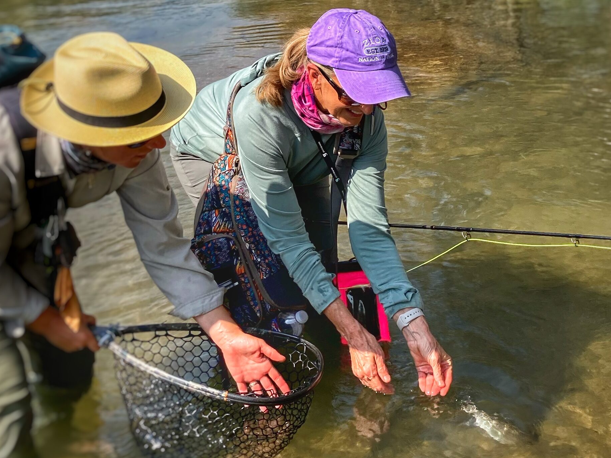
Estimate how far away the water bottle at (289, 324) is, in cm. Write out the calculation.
Edge pixels: (272, 321), (307, 320)
True size ≈ 14.1 cm
Size in the image = √((307 − 272)² + (321 − 320)²) = 35 px
Focal length ≈ 630 px
Depth = focal length × true size ÷ size in the image = 630 × 14.1 ÷ 35 = 253.8 cm
